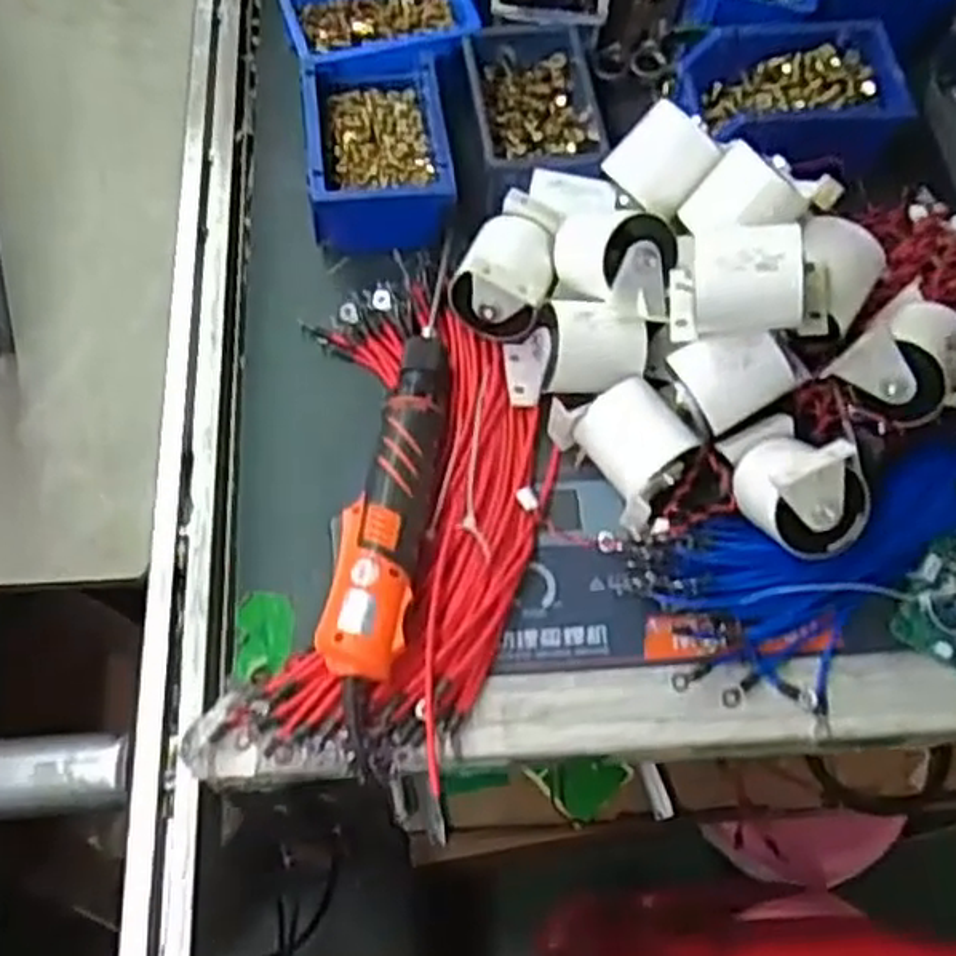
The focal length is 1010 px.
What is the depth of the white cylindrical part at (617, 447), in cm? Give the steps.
Edge pixels: (552, 403), (649, 522)
Real size ≈ 10.1 cm
Size in pixels = √((649 − 552)² + (522 − 403)²) = 154 px
Depth = focal length × real size ÷ size in pixels = 1010 × 10.1 ÷ 154 = 66.2 cm
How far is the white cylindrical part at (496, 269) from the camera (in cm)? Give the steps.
Edge pixels: (534, 221), (477, 332)
Real size ≈ 8.6 cm
Size in pixels = √((534 − 477)² + (332 − 221)²) = 125 px
Depth = focal length × real size ÷ size in pixels = 1010 × 8.6 ÷ 125 = 69.5 cm
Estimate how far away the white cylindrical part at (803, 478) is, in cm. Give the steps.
Edge pixels: (732, 491), (870, 491)
Real size ≈ 8.7 cm
Size in pixels = 870 − 732 = 138 px
Depth = focal length × real size ÷ size in pixels = 1010 × 8.7 ÷ 138 = 63.7 cm
